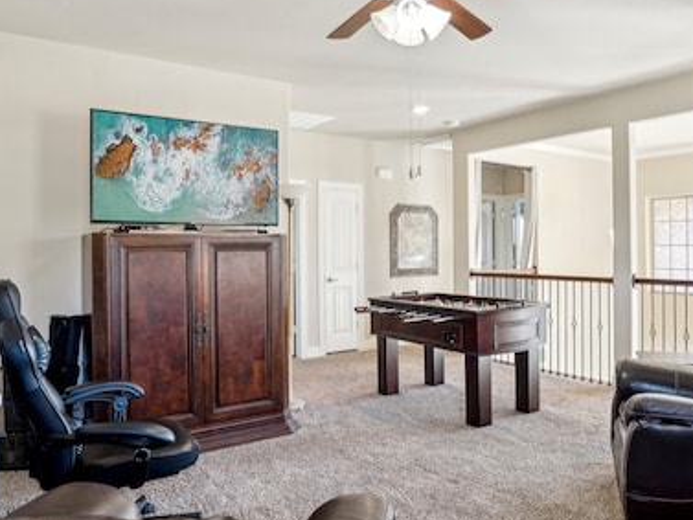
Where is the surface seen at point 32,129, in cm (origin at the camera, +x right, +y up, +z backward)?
(-200, 85, -407)

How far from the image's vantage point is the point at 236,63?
14.7 ft

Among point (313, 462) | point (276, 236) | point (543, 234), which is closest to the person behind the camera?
point (313, 462)

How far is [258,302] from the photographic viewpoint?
164 inches

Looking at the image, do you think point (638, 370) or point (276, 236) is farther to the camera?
point (276, 236)

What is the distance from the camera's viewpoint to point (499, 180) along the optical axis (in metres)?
8.28

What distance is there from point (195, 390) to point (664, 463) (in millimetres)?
2805

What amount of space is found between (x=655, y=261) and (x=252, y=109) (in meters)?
6.23

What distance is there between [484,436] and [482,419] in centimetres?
21

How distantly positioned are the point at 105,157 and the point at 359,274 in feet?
12.1

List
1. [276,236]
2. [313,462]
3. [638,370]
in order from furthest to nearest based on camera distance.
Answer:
[276,236], [313,462], [638,370]

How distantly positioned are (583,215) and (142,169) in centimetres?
613

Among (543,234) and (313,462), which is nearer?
(313,462)

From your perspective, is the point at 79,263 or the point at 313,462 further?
the point at 79,263

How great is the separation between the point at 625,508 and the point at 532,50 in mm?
3047

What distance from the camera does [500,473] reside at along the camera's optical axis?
10.4 feet

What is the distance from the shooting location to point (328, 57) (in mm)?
4300

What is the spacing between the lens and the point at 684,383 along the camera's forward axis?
2758 mm

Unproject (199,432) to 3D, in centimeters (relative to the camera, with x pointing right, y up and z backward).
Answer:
(-90, -109, -386)

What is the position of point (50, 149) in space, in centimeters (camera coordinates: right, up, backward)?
(-192, 73, -414)

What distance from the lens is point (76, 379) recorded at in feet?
12.5

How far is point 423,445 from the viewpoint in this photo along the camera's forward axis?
3.70 m

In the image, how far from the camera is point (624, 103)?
16.0 ft
